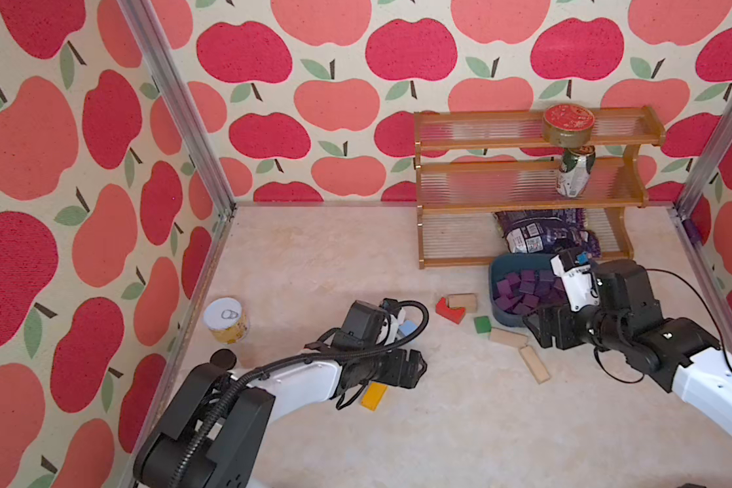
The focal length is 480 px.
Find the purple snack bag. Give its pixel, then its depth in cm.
(524, 230), 108.5 cm
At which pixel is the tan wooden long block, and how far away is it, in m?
(541, 375), 0.935 m
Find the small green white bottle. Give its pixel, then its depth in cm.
(575, 166), 95.9 cm
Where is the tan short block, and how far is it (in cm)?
(470, 301), 102.8 cm
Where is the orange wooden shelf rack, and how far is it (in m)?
(490, 183), 1.218 m
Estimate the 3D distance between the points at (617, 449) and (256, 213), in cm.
97.9
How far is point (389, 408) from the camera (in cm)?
90.2
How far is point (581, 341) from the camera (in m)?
0.729
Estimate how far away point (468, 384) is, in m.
0.934
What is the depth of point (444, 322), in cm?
102.2
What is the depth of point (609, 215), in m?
1.199
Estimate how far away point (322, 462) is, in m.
0.840
